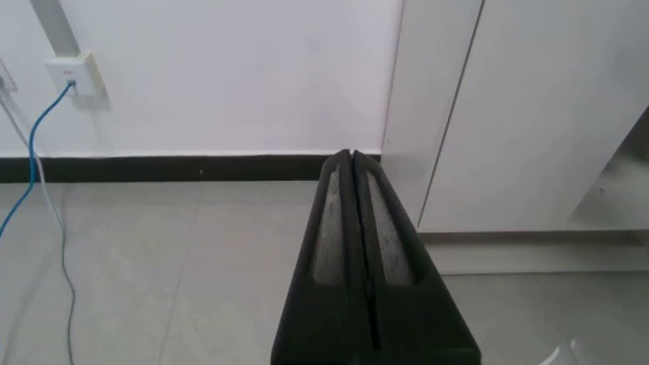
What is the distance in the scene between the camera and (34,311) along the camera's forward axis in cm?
56.1

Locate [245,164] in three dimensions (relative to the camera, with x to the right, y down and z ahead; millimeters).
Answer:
(-143, -33, 702)

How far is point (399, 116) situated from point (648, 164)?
0.42m

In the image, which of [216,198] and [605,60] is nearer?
[605,60]

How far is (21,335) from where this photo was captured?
539 mm

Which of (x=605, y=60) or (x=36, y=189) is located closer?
(x=605, y=60)

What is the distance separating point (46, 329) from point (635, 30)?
30.66 inches

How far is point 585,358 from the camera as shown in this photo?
1.823ft

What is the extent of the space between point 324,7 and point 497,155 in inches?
11.97

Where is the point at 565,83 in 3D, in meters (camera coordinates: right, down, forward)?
(0.237, -0.097, 0.387)

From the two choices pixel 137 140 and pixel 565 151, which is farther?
pixel 137 140

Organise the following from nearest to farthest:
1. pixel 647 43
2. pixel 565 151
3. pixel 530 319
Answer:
1. pixel 647 43
2. pixel 565 151
3. pixel 530 319

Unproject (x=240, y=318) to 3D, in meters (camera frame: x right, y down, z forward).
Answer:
(-0.122, 0.196, 0.566)

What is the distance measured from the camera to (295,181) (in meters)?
0.73

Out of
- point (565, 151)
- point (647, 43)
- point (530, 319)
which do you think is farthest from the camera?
point (530, 319)

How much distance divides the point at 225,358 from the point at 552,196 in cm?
47.9

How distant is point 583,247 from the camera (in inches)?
25.96

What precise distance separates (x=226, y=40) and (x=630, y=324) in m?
0.74

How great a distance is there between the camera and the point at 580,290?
2.061 feet

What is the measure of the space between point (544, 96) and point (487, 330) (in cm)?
35.1

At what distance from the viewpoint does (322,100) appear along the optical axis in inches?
25.05

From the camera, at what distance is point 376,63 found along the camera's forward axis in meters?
0.60

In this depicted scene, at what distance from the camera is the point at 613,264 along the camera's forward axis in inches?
25.82
